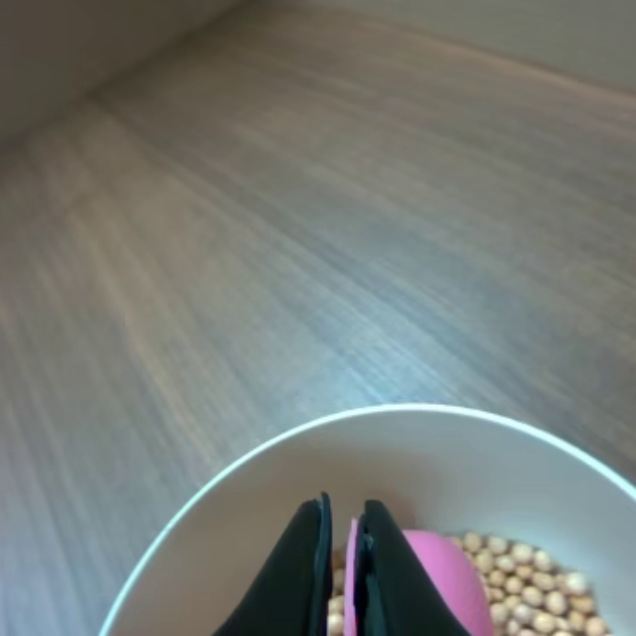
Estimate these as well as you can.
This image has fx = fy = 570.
Prompt: Does the end effector need a leftward or rightward shift to align with the white bowl at <463, 469>?
Response: right

Prompt: With 3.7 centimetres more along my pointing direction, would I still be short of the white bowl at <463, 469>?
Response: yes

